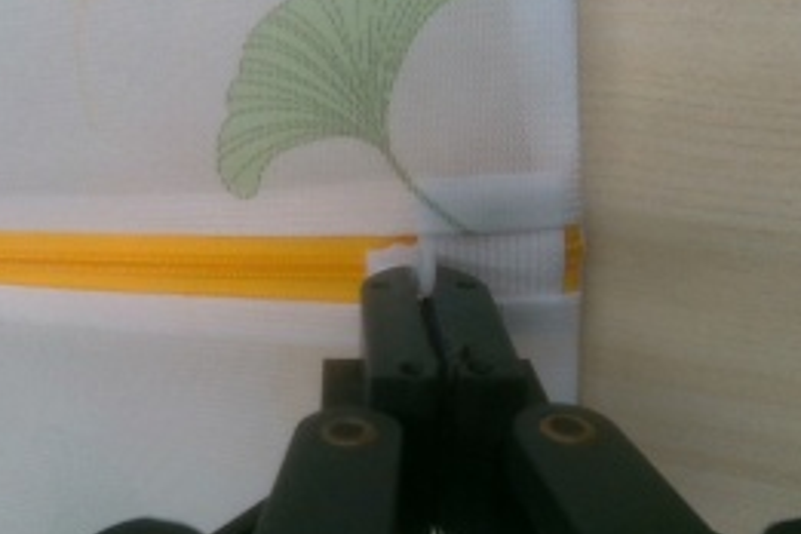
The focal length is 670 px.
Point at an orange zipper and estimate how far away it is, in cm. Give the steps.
Position in the image: (13, 259)
Edges: (59, 233), (59, 286)
Size in pixels = 286 - 233 = 53 px
True size ≈ 1.2 cm
Depth = focal length · true size / size in pixels = 670 · 1.2 / 53 = 15.2 cm
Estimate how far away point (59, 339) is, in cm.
15.7
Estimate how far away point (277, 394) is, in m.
0.13
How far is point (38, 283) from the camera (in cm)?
15.6
